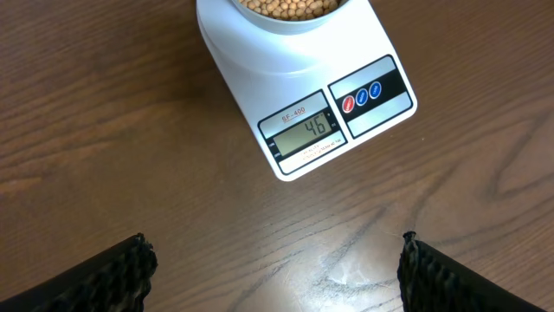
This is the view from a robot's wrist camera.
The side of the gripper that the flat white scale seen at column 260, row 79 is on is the left.
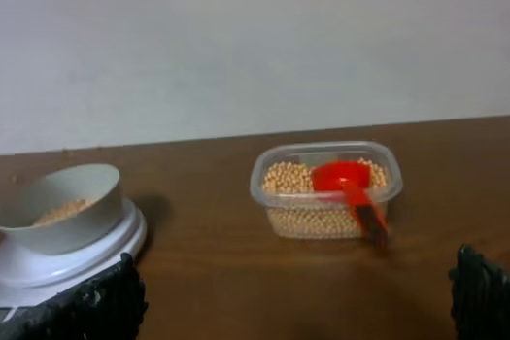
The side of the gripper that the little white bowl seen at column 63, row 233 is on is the left.
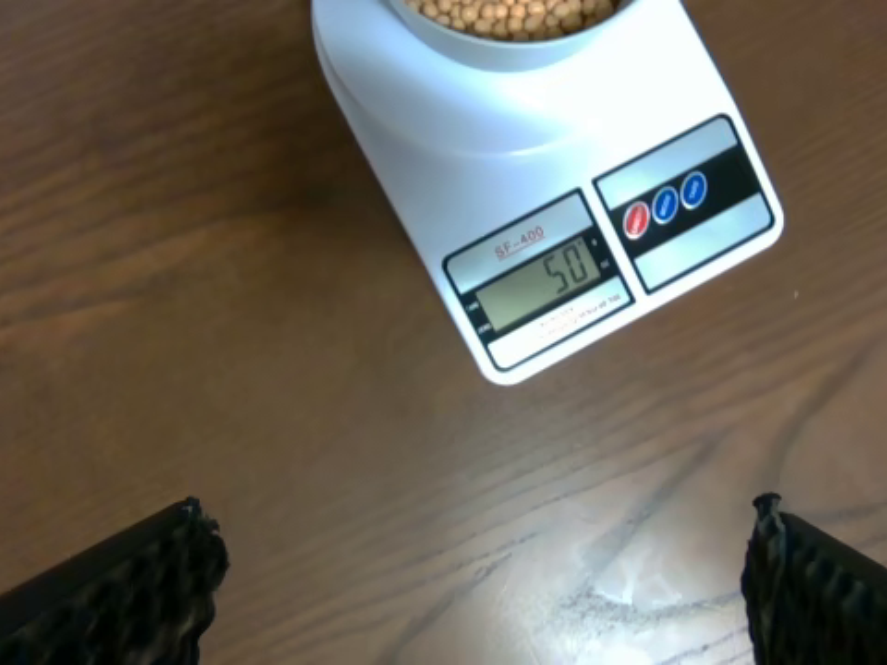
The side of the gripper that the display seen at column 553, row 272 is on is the right.
